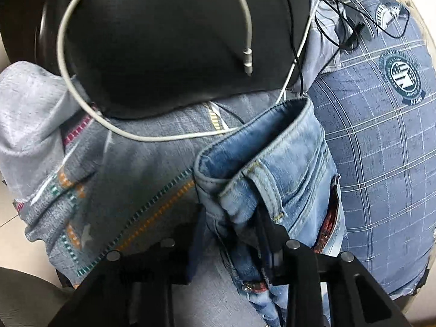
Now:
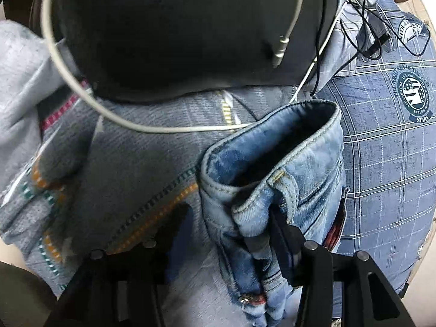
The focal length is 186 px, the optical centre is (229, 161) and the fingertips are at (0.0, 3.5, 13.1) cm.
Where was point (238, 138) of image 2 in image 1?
[225, 140]
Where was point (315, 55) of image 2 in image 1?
[293, 57]
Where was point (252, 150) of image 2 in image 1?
[240, 150]
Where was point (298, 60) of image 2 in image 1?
[277, 65]
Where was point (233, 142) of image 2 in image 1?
[221, 144]
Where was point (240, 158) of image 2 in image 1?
[229, 157]
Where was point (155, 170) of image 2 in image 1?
[156, 172]
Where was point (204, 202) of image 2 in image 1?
[200, 195]
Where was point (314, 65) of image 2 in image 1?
[295, 67]
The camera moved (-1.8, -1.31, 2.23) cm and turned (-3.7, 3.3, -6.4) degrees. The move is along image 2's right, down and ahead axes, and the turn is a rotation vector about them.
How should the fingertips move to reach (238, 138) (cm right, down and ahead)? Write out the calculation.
Same point in image 1: (225, 140)
Lens distortion: small
Corrected for the turn = (225, 140) rotated by (3.7, -3.3, 6.4) degrees = (217, 127)
Shift in x = 217 - 238 = -21 px
Pixels from centre = 217 - 229 = -12 px
Depth = (focal length * move right - pixels from centre * move ahead) / shift = (186 * (-1.8) - (-12) * 2.23) / (-21) = (-334.8 - (-26.76)) / (-21) = -308.04 / (-21) = 14.7 cm
Right of the camera = (x - centre x) * depth / focal length = (238 - 229) * 14.7 / 186 = 0.7 cm
Down from the camera = (y - centre y) * depth / focal length = (138 - 161) * 14.7 / 186 = -1.8 cm
Offset = (right, down, depth) - fingertips = (0.7, -1.8, 14.7) - (0.0, 3.5, 13.1) = (0.7, -5.3, 1.6) cm
Would closing now pinch that exact spot? no
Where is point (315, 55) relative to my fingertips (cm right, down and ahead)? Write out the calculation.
Same point in image 1: (293, 57)
Lens distortion: too large to triangulate
Depth by eye ~ 21.0 cm
Right of the camera ~ 12.0 cm
Down from the camera ~ -14.9 cm
Offset = (right, down, depth) - fingertips = (12.0, -14.9, 21.0) - (0.0, 3.5, 13.1) = (12.0, -18.4, 7.9) cm
Would closing now pinch that exact spot? no
